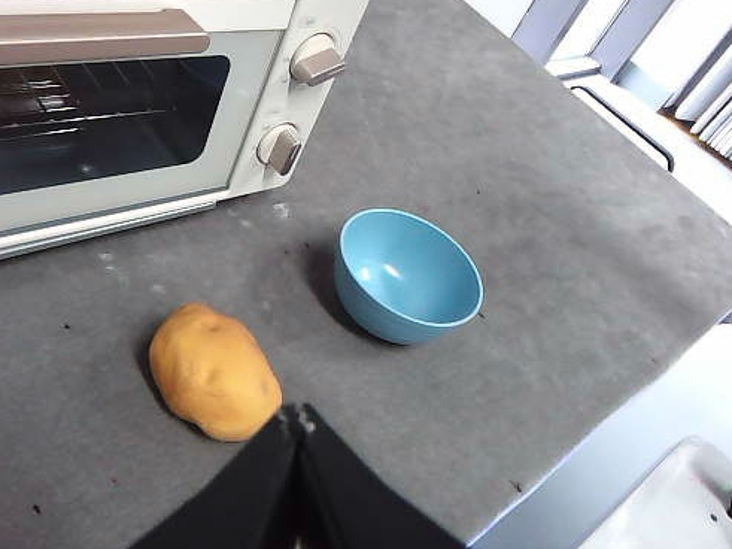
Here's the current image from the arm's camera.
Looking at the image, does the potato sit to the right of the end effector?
No.
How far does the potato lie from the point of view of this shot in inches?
Around 15.9 inches.
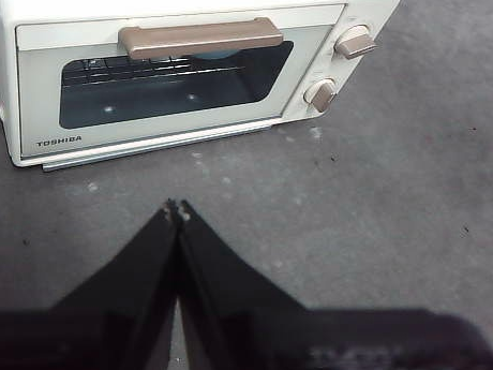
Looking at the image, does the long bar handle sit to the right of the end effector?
Yes.
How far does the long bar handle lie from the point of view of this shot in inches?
Around 15.0 inches.
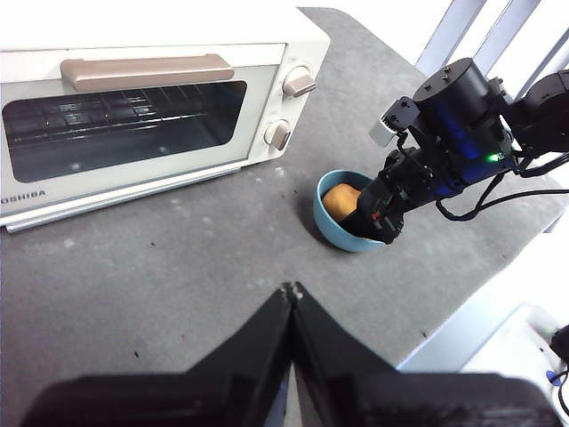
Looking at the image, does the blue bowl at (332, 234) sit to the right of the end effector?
Yes.
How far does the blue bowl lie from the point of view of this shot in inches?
Around 19.6 inches.
